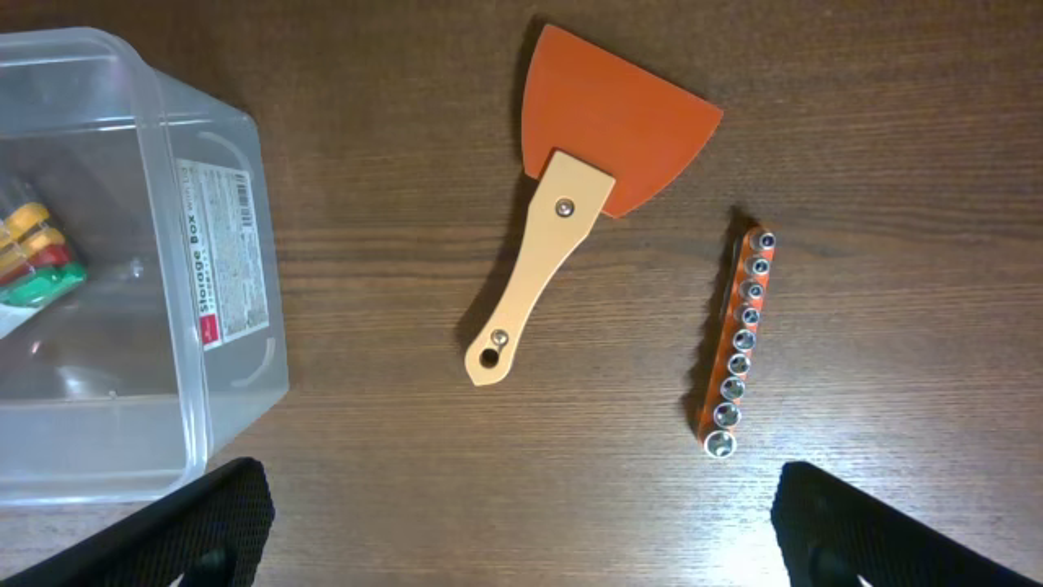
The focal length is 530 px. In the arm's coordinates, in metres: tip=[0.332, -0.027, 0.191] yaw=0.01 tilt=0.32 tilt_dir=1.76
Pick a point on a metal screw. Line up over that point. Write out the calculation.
Metal screw: at (563, 206)
Where the gripper would land: (541, 315)
Offset right in the picture: about 0.011 m
Offset up in the picture: about 0.059 m
Picture right, in the arm's axes = (cos(yaw), sin(yaw)) = (cos(0.01), sin(0.01)) = (1.000, 0.010)
Picture up, in the arm's axes = (-sin(yaw), cos(yaw)) = (-0.010, 1.000)
Move = offset right * picture right + offset up * picture up = 0.011 * (1.000, 0.010) + 0.059 * (-0.010, 1.000) = (0.010, 0.059) m
New position = tip + move = (0.332, -0.027) + (0.010, 0.059) = (0.342, 0.032) m
Distance to move = sqrt(0.010^2 + 0.059^2) = 0.060 m
Lined up before moving (within 0.02 m)? 0.060 >= 0.02, so no
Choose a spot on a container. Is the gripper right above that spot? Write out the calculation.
Container: at (142, 366)
Where the gripper would land: (541, 315)
Offset right in the picture: about -0.241 m
Offset up in the picture: about -0.036 m
Picture right, in the arm's axes = (cos(yaw), sin(yaw)) = (cos(0.01), sin(0.01)) = (1.000, 0.010)
Picture up, in the arm's axes = (-sin(yaw), cos(yaw)) = (-0.010, 1.000)
Move = offset right * picture right + offset up * picture up = -0.241 * (1.000, 0.010) + (-0.036) * (-0.010, 1.000) = (-0.241, -0.038) m
New position = tip + move = (0.332, -0.027) + (-0.241, -0.038) = (0.091, -0.065) m
Distance to move = sqrt((-0.241)^2 + (-0.038)^2) = 0.244 m
Lined up (within 0.02 m)? 0.244 >= 0.02, so no
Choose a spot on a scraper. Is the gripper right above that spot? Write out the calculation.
Scraper: at (616, 129)
Where the gripper would land: (541, 315)
Offset right in the picture: about 0.037 m
Offset up in the picture: about 0.097 m
Picture right, in the arm's axes = (cos(yaw), sin(yaw)) = (cos(0.01), sin(0.01)) = (1.000, 0.010)
Picture up, in the arm's axes = (-sin(yaw), cos(yaw)) = (-0.010, 1.000)
Move = offset right * picture right + offset up * picture up = 0.037 * (1.000, 0.010) + 0.097 * (-0.010, 1.000) = (0.036, 0.097) m
New position = tip + move = (0.332, -0.027) + (0.036, 0.097) = (0.368, 0.070) m
Distance to move = sqrt(0.036^2 + 0.097^2) = 0.103 m
Lined up (within 0.02 m)? 0.103 >= 0.02, so no
